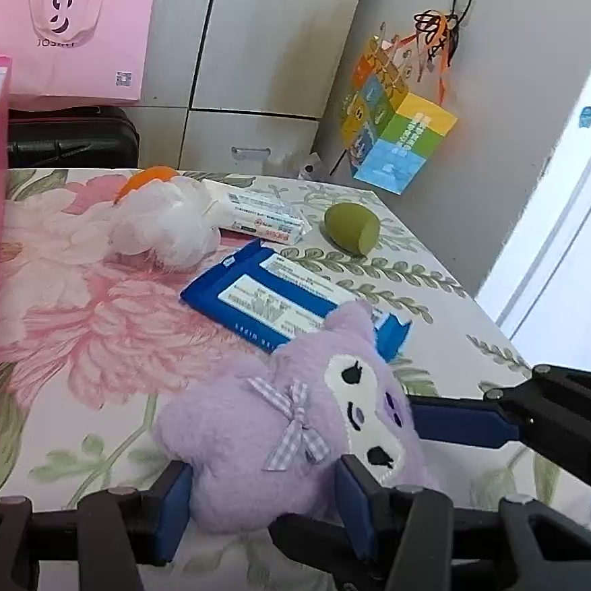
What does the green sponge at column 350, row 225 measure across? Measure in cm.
4.9 cm
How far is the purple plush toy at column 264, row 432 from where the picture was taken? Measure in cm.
15.5 cm
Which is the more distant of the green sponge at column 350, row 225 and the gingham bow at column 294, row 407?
The green sponge
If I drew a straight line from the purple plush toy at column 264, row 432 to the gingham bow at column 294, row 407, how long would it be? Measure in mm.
14 mm
